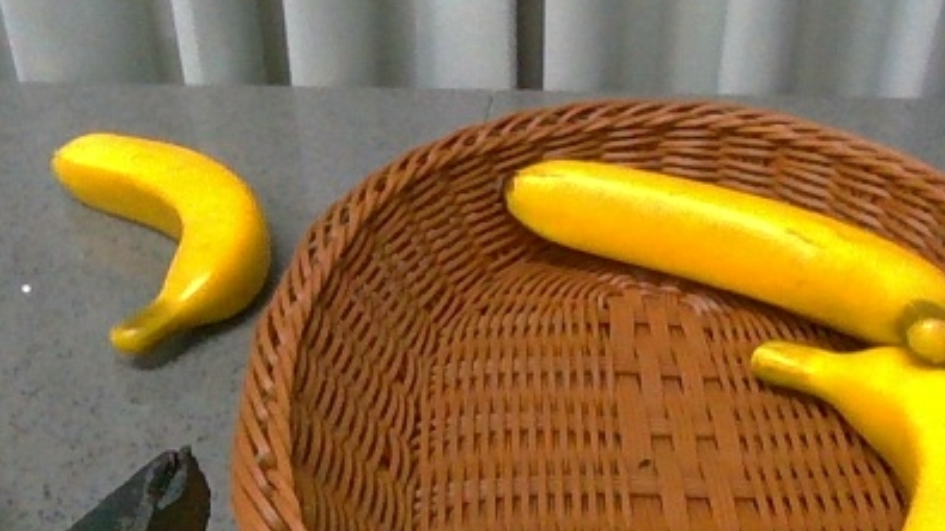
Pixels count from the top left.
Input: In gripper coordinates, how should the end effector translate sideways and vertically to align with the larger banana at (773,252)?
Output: right: 10.1 centimetres, down: 11.1 centimetres
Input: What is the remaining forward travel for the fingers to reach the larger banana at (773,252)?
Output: 23.7 centimetres
